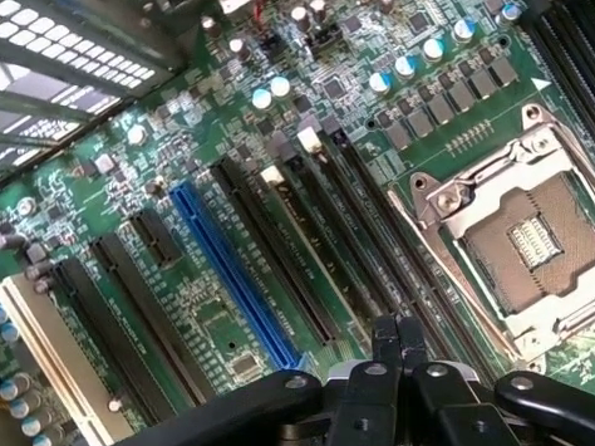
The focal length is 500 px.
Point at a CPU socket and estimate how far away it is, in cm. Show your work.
Pixel: (541, 249)
Endpoints: (483, 160), (594, 322)
Span in pixels = √((594 − 483)² + (322 − 160)²) = 196 px
True span ≈ 8.2 cm
Distance = focal length × true span / span in pixels = 500 × 8.2 / 196 = 20.9 cm
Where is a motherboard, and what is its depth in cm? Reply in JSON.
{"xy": [455, 136], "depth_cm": 21.1}
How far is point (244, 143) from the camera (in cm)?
21.3
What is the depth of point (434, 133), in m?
0.211
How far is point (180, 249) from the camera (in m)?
0.215
